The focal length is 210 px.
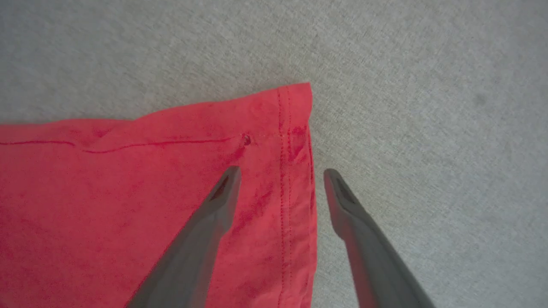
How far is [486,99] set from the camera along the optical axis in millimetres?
141

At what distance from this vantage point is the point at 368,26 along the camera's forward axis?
4.89 inches

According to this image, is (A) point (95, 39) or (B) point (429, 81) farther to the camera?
(B) point (429, 81)

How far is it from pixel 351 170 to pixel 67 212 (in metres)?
0.176

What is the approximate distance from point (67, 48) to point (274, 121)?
0.118 meters

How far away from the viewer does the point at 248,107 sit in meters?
0.121

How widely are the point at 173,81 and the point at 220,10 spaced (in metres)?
0.046

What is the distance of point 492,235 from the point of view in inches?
6.19

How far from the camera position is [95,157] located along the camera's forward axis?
0.121 meters

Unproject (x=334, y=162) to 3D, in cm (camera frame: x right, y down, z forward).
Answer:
(3.8, 0.6, 13.3)

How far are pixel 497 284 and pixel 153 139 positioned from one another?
29.2 centimetres

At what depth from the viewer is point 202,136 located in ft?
0.399

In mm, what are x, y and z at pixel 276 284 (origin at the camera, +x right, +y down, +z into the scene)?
(2, 83, 132)

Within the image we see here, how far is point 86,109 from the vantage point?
117 millimetres

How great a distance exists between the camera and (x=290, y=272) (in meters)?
0.130

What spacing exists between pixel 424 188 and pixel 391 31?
0.105 meters

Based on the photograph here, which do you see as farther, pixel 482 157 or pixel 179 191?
pixel 482 157

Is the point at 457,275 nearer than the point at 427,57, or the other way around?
the point at 427,57

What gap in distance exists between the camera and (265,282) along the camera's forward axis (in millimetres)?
133

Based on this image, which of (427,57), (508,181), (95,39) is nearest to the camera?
(95,39)

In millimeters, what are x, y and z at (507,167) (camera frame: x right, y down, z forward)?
(176, 11, 150)

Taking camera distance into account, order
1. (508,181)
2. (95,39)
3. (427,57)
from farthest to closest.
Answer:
(508,181) → (427,57) → (95,39)

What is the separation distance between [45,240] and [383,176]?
0.216m
